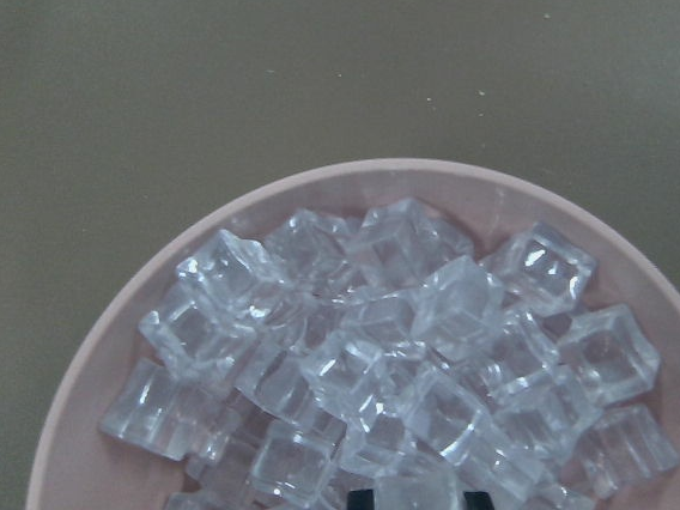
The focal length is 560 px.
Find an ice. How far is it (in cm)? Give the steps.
Position in the image: (607, 348)
Edge pixels: (583, 315), (635, 395)
Size in the image = √((635 - 583)² + (395 - 315)²) = 95 px
Actual size ≈ 2.9 cm
Depth = focal length × actual size / size in the image = 560 × 2.9 / 95 = 17.1 cm
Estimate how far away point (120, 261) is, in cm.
25.0
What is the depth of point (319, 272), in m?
0.181
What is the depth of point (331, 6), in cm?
26.4
